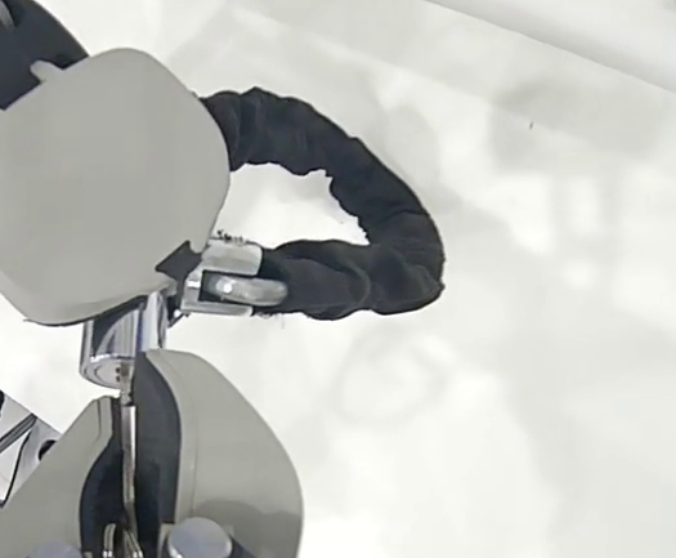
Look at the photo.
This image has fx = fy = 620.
> What's the depth to the point at (480, 541)?
(a) 631 mm (b) 399 mm
b
> Depth-wise, which is further back, the point at (44, 70) or the point at (362, 36)?
(a) the point at (44, 70) (b) the point at (362, 36)
b
> How far do you reckon the point at (362, 36) is from the point at (63, 404)?
(a) 341 mm (b) 181 mm (c) 1213 mm (d) 643 mm
a
> Kindly provide the distance between the point at (516, 50) and the point at (44, 70).
(a) 296 mm (b) 166 mm
a
